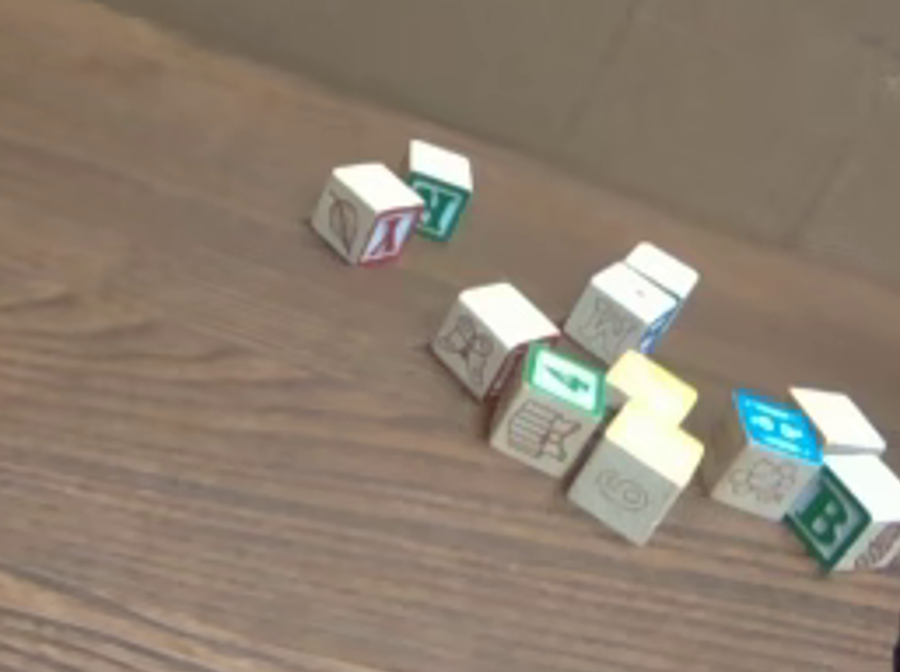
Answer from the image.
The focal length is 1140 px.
### To pick up the cube @ (856, 519), how wide is it across? No need to be exact.
0.04 m

### How far back from the lens is the cube @ (856, 519)? No need to be exact.
0.40 m

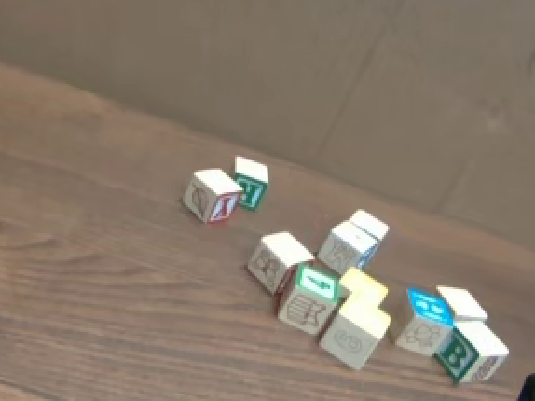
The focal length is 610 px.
### To pick up the butterfly cube @ (211, 193), how wide is it across? No need to be exact.
0.04 m

### How far back from the lens is the butterfly cube @ (211, 193)? No need to be exact.
0.47 m

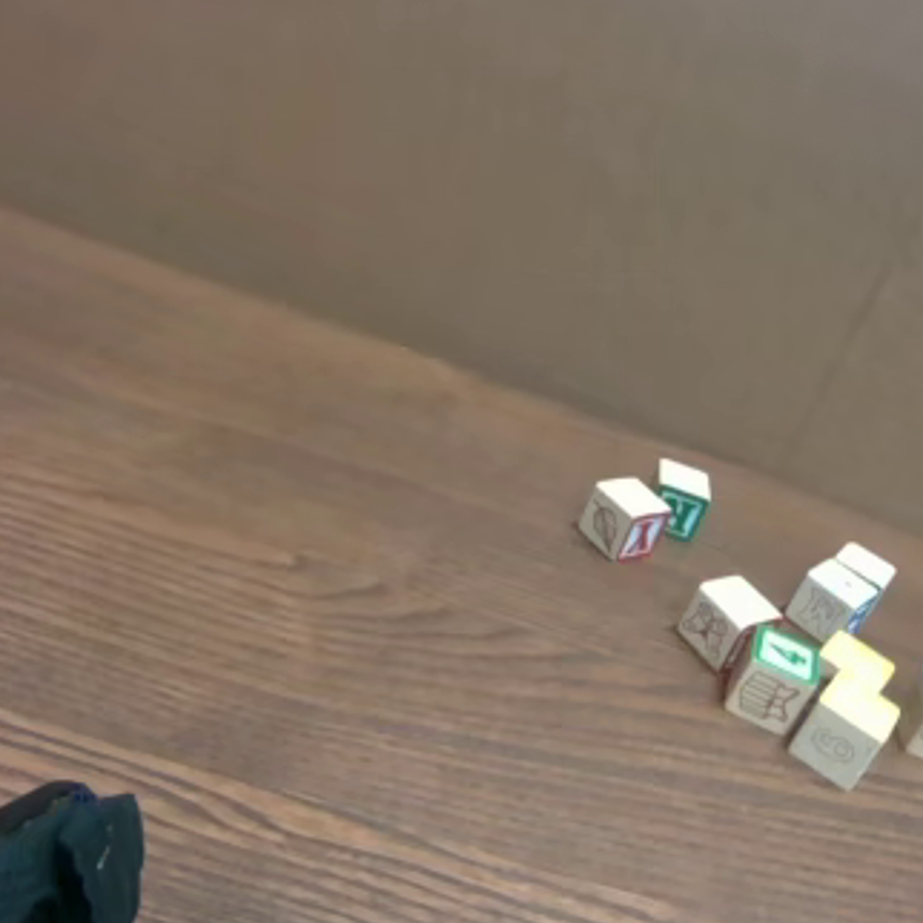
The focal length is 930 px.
### How far back from the lens is the cube @ (623, 520)? No need to be exact.
0.47 m

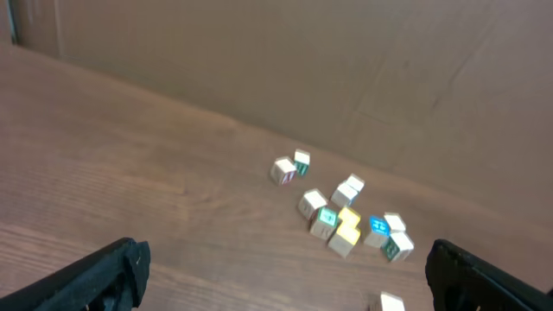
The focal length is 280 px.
### How far back from the lens is the cube @ (325, 220)? No need to be exact.
0.41 m

